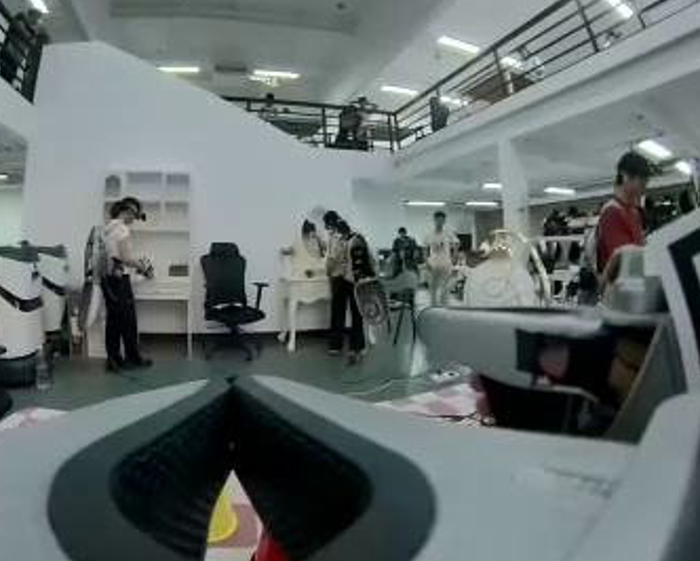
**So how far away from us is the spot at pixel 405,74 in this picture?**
Roughly 7292 mm.

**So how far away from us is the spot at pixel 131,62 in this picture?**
Roughly 2504 mm.

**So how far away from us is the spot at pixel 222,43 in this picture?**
Roughly 5643 mm.

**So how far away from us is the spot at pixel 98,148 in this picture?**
Roughly 2456 mm.

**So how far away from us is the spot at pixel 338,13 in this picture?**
Roughly 5418 mm.

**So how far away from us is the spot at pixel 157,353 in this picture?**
Roughly 2760 mm.

